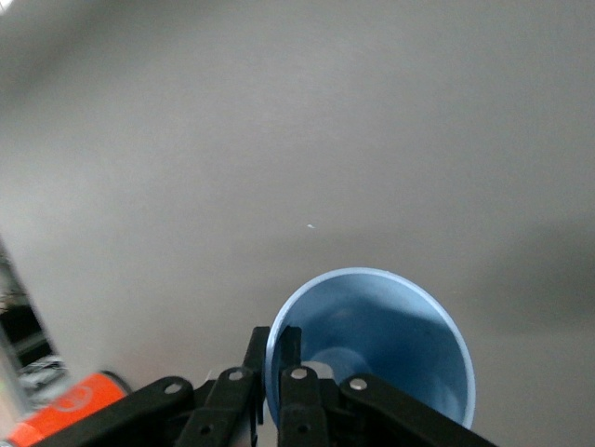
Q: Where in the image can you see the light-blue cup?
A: (381, 345)
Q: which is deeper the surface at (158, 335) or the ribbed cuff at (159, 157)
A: I can't tell, because I don't see any ribbed cuff.
